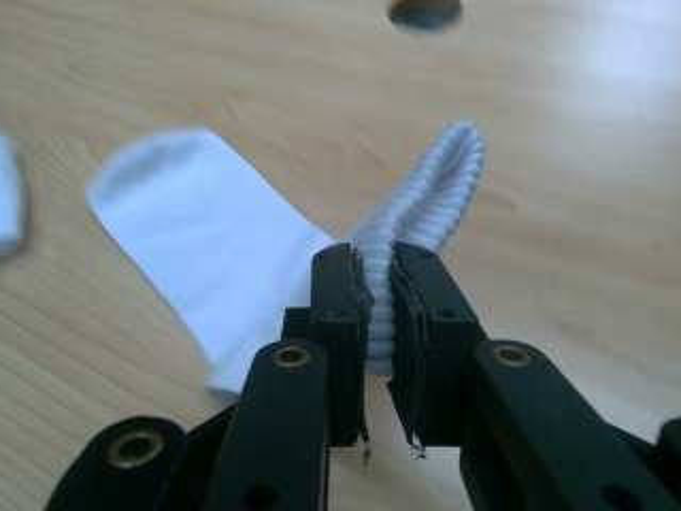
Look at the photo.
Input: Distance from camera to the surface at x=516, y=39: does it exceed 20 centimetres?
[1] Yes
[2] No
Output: [1]
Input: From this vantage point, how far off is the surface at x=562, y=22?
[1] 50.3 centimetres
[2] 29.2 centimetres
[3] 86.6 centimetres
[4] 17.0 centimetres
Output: [2]
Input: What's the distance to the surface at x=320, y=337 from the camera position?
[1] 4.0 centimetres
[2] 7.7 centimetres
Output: [2]
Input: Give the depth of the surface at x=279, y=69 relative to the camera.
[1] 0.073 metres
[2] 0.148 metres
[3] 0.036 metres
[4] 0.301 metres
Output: [4]
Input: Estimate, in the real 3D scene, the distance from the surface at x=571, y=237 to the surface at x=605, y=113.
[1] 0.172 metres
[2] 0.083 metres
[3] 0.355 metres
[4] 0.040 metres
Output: [2]
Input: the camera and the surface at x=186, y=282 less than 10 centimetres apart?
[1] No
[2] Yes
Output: [1]
